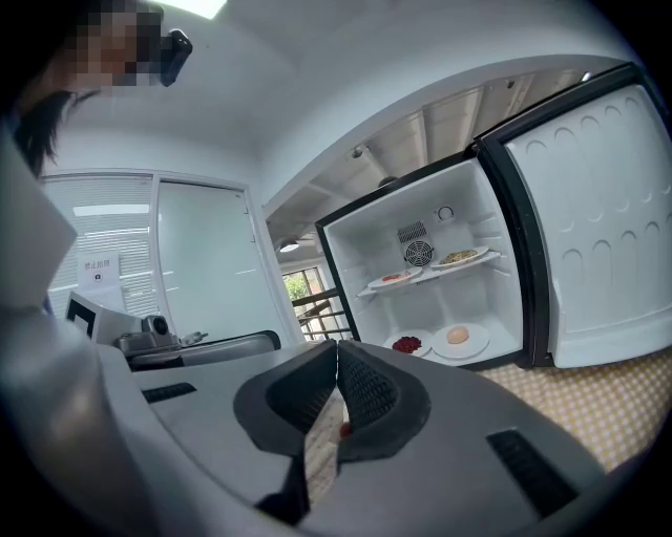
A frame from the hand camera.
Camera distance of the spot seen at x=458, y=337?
About 32 centimeters.
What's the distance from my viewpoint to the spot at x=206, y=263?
Around 107 centimeters.
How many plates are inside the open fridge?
Four
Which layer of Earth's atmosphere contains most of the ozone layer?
The stratosphere
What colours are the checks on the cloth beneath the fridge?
Yellow and white
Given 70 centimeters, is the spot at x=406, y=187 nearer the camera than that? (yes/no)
Yes.
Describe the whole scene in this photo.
A gripper in the foreground holds a pale, flat item and points towards a small open fridge with plates of food on two levels. The fridge stands on a checked cloth in a white room. To the left are a glass partition with blinds and a person whose face is pixelated.
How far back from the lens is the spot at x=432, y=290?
Around 47 centimeters.
